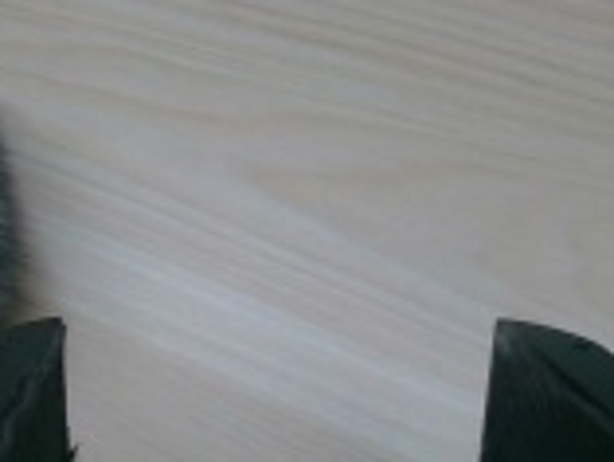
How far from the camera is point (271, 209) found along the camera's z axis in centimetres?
20.7

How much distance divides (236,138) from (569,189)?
0.267 feet

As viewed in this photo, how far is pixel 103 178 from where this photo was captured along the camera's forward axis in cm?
21.3

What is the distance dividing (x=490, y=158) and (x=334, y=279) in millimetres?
53

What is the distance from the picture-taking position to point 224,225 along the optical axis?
0.20m

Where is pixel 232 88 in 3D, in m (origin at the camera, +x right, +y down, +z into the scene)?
(-0.021, -0.038, 0.233)

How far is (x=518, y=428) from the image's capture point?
95mm

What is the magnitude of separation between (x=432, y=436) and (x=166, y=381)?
56 millimetres

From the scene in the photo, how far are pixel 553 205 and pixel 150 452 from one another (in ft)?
0.36

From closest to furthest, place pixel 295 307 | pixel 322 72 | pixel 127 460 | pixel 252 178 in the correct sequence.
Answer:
1. pixel 127 460
2. pixel 295 307
3. pixel 252 178
4. pixel 322 72

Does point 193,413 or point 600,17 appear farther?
point 600,17

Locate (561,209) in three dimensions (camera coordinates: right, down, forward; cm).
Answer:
(5.8, -0.4, 20.7)

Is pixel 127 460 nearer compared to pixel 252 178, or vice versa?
pixel 127 460

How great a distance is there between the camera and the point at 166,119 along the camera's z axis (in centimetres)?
22.6

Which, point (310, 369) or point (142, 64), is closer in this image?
point (310, 369)

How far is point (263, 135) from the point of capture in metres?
0.22

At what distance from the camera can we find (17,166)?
0.708 ft

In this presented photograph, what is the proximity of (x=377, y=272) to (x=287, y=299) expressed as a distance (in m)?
0.02

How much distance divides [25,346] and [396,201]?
12.9 centimetres

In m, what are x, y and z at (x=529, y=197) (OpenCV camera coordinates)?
(0.051, -0.007, 0.209)

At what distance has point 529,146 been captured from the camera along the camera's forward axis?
0.22 meters

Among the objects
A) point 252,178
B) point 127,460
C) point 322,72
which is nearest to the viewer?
point 127,460

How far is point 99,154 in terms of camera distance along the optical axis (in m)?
0.22
